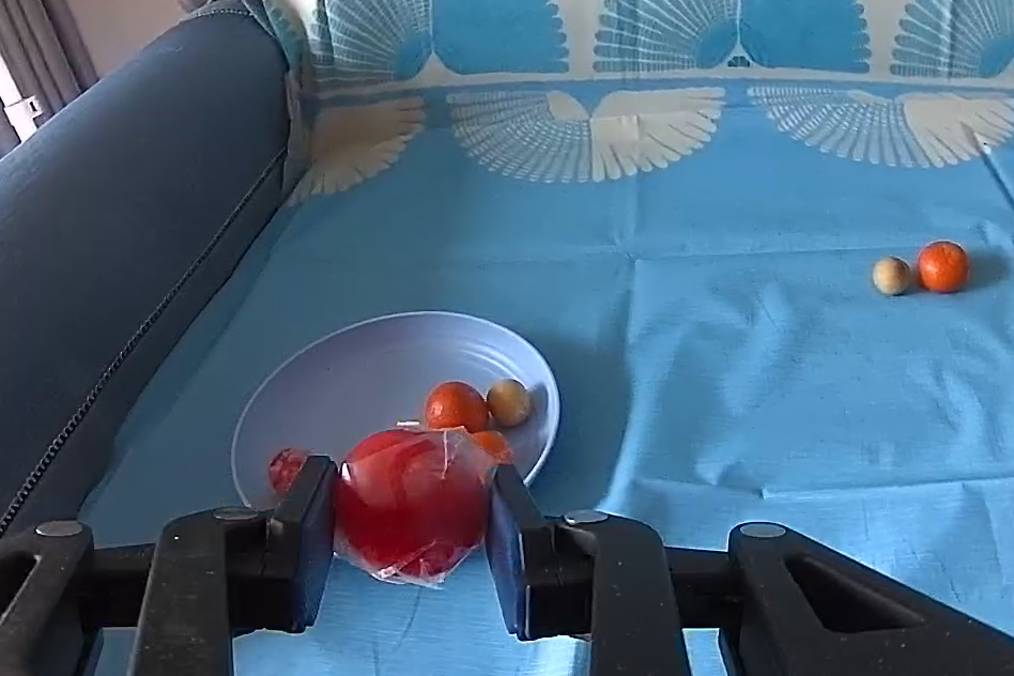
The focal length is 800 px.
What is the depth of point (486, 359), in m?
0.498
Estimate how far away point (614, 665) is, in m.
0.065
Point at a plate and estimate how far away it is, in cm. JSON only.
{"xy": [363, 379], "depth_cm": 51.6}
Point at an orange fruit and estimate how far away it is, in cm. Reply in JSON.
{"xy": [945, 263], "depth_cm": 44.3}
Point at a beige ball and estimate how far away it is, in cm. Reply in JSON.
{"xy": [891, 277], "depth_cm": 45.7}
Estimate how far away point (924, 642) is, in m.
0.060
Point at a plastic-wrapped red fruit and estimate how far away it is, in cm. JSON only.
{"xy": [410, 494], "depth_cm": 12.6}
